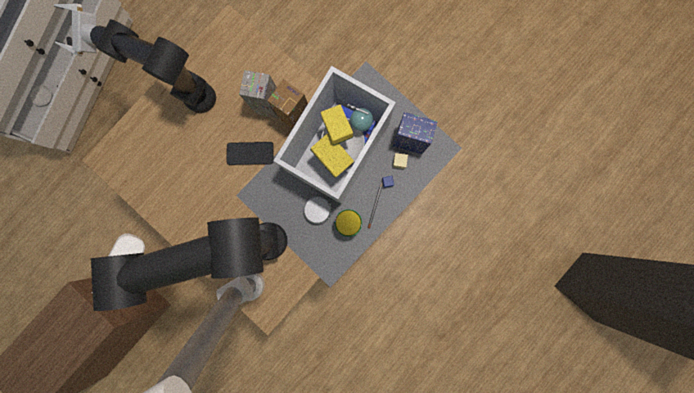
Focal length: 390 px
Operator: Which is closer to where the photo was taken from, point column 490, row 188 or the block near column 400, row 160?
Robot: The block near column 400, row 160.
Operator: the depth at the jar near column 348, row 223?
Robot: 1.14 m.
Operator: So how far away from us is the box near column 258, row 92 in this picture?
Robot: 1.08 m.
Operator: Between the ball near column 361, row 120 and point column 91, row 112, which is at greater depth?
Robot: Point column 91, row 112.
